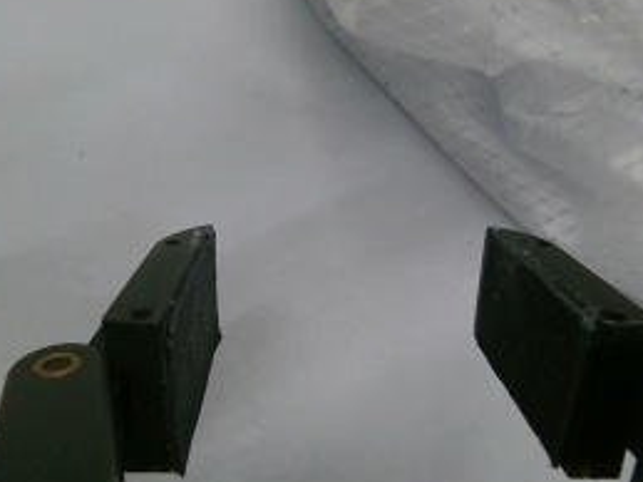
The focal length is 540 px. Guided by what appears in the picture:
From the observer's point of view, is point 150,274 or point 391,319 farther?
point 391,319

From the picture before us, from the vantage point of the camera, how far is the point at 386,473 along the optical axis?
13.8 cm

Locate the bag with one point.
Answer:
(636,122)

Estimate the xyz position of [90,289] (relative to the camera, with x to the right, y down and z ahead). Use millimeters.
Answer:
(-59, 12, 133)

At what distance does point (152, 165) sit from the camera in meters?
0.152

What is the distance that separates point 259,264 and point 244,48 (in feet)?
0.251

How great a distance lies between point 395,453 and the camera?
0.140 metres

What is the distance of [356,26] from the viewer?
0.173 metres

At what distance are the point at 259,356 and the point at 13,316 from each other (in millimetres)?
61

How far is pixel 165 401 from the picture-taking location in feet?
0.235

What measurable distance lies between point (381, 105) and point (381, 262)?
5.8 cm

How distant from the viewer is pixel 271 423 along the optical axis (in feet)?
0.440

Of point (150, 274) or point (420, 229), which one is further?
point (420, 229)

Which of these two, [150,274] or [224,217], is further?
[224,217]

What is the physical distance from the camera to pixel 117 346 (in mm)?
70

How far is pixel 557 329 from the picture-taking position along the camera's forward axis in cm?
7.9

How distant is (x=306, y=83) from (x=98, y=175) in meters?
0.075

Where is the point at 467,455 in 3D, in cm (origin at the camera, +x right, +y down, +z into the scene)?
(4.0, 5.8, 14.6)
